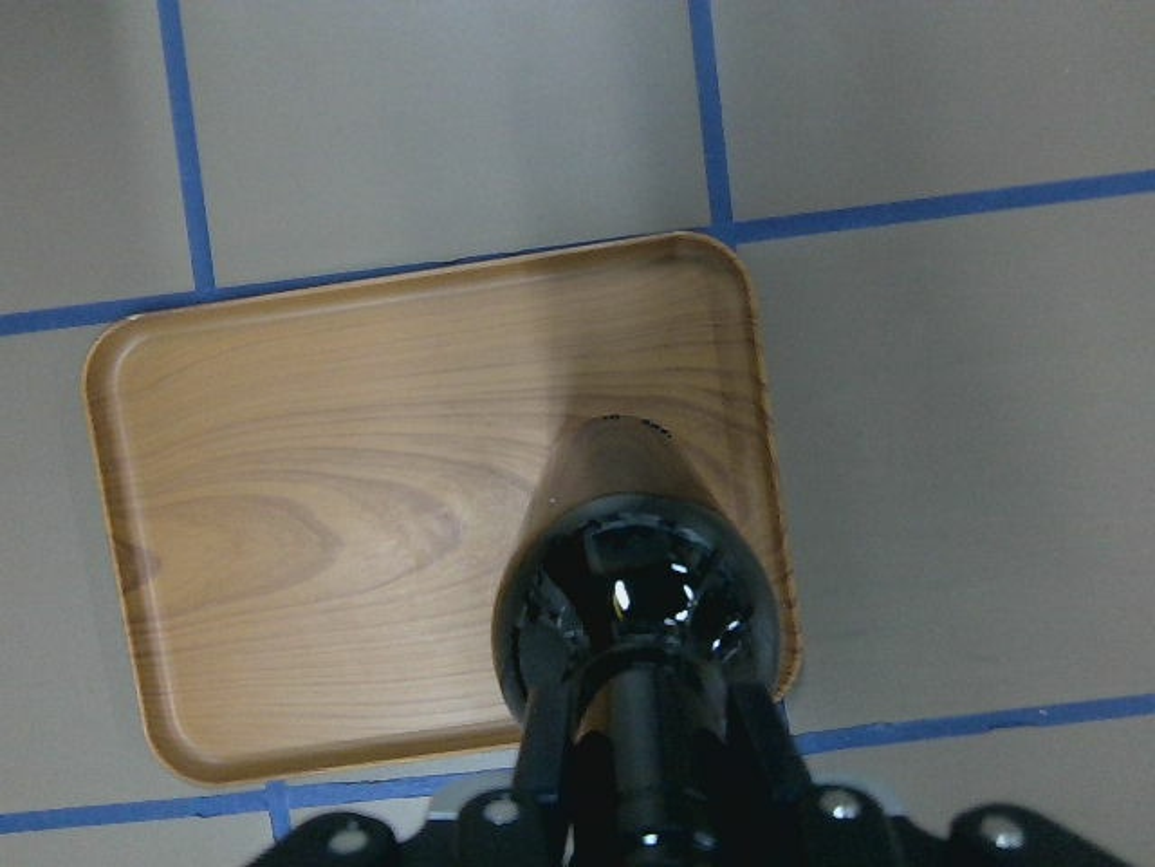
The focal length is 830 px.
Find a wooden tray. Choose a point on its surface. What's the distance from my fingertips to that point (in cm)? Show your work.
Where the fingertips would meet: pixel (647, 736), depth ≈ 16.0 cm
Wooden tray: pixel (322, 456), depth ≈ 39.2 cm
Forward = object depth - fingertip depth = 39.2 - 16.0 = 23.2 cm
Right of the fingertips ≈ -13.5 cm
Down from the fingertips ≈ -4.7 cm
Total distance = √(forward² + right² + down²) = √(23.2² + (-13.5)² + (-4.7)²) = 27.3 cm
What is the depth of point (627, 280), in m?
0.383
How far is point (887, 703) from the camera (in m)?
0.395
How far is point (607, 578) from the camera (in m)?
0.193
